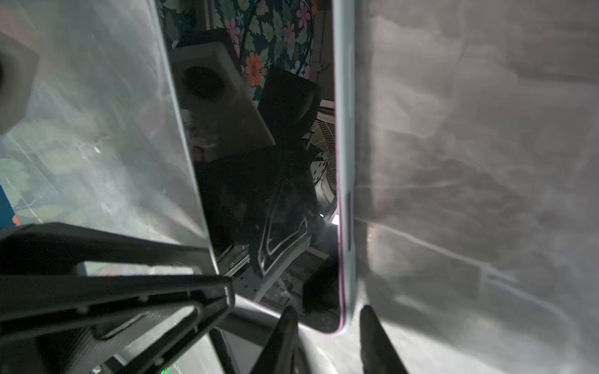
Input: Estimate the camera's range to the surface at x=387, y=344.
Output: approx. 6.7 cm
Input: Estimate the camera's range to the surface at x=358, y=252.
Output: approx. 9.0 cm
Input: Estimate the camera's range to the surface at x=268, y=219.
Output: approx. 10.3 cm
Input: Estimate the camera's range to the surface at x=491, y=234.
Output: approx. 6.3 cm
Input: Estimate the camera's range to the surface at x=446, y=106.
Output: approx. 5.9 cm
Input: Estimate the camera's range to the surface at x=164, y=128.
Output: approx. 12.8 cm
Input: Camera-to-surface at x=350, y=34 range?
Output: approx. 6.6 cm
